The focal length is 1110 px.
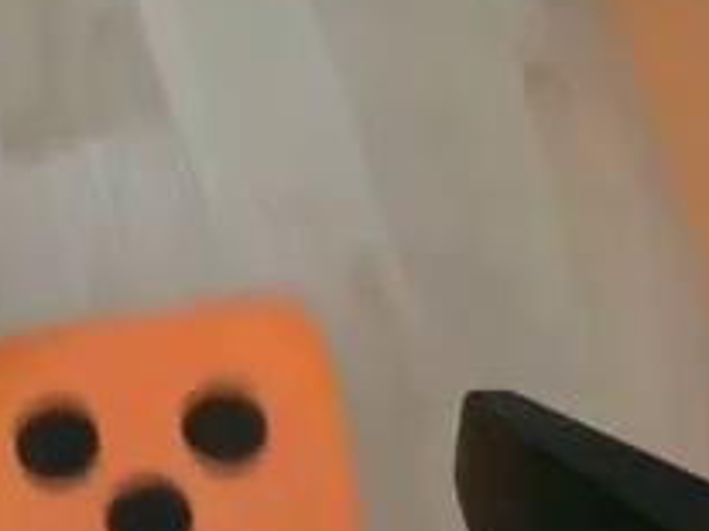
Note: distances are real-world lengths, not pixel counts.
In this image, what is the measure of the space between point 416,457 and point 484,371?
0.094ft

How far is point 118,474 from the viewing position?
0.208 meters

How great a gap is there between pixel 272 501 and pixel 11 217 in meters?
0.122

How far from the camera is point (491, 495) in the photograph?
104mm

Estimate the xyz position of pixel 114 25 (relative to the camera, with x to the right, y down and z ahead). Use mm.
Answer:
(-66, -67, 300)

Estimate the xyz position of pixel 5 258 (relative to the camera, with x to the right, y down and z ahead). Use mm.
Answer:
(-94, -2, 286)

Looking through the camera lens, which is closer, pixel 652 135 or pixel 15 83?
pixel 15 83

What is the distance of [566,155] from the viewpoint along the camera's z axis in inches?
12.41

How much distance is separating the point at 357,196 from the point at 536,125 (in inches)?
2.03

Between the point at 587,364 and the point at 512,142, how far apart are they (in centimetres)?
6.2

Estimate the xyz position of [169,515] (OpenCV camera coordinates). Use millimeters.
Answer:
(-35, 47, 208)

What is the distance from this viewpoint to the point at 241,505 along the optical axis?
8.33 inches

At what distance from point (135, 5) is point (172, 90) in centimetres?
2.7

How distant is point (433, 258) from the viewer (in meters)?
0.306

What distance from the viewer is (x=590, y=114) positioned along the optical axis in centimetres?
31.8

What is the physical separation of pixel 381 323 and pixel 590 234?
60mm

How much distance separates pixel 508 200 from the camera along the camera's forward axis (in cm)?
31.1

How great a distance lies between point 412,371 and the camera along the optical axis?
0.987ft

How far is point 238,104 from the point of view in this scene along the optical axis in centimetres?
30.3
